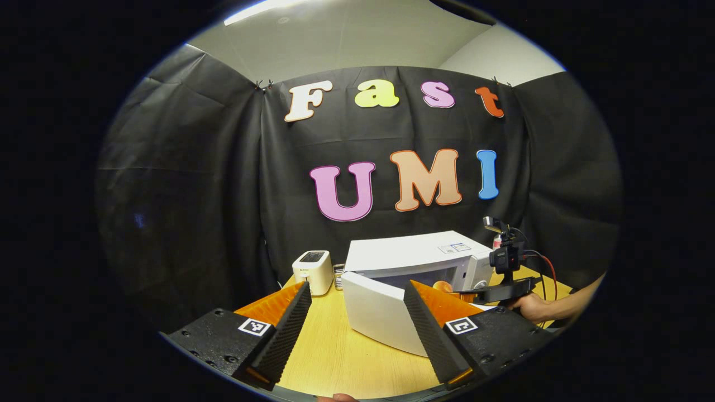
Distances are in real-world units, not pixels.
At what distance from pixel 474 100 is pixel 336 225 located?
1.151 metres

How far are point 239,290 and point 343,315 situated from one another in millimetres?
495

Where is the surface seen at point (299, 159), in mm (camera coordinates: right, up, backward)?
(-275, 247, -800)

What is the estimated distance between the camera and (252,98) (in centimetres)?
72.9

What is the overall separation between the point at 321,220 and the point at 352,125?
21.25 inches

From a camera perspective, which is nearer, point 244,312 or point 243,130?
point 244,312

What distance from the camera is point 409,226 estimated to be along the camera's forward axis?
78.4 cm

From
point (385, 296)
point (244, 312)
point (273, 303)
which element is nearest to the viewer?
point (244, 312)

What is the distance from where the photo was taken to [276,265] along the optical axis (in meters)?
0.824

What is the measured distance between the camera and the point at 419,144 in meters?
0.769

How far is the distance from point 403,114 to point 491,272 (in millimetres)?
847

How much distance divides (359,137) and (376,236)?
0.531 meters

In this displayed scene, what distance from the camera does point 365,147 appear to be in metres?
0.786

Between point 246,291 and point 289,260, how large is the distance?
0.968ft

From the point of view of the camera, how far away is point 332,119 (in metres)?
0.786

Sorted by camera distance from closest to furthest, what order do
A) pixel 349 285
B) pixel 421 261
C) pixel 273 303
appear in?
1. pixel 273 303
2. pixel 349 285
3. pixel 421 261

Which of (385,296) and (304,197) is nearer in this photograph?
(385,296)

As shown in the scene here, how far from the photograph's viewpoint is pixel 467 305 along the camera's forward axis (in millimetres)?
86

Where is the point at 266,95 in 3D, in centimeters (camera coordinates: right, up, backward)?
(-55.8, 76.8, -79.7)

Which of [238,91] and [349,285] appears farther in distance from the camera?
[238,91]

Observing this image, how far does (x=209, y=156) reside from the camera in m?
0.521

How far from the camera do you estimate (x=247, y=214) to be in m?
0.723

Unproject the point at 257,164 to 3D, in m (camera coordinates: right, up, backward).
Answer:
(-0.519, 0.239, -0.809)
